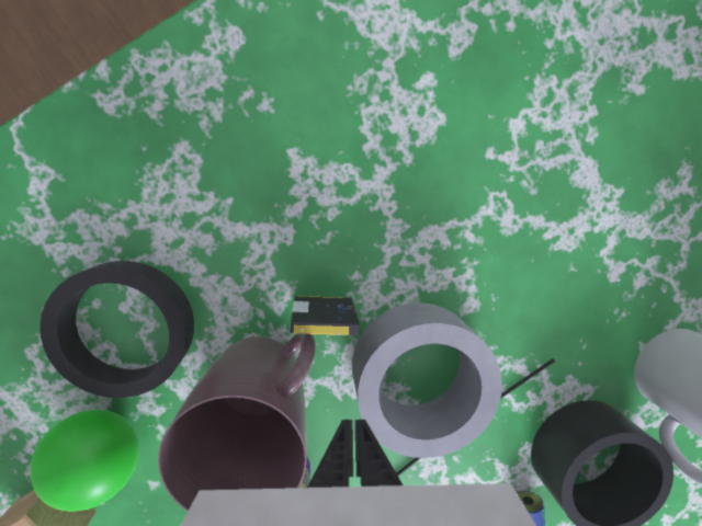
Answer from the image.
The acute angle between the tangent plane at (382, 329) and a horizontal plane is 90°.
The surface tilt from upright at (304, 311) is 0°.
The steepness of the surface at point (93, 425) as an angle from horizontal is 78°.
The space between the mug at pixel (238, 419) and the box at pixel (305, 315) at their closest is 5 millimetres.
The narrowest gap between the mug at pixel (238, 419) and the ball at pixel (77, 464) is 55 millimetres.
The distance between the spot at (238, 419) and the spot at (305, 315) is 118 millimetres.
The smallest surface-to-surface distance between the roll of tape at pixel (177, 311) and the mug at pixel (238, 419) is 21 millimetres.
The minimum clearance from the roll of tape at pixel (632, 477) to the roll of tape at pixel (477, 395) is 79 millimetres.
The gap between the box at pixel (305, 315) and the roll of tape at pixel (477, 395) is 21 millimetres.
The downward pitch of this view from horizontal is 77°.
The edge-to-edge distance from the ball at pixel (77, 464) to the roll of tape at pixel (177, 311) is 12 millimetres.
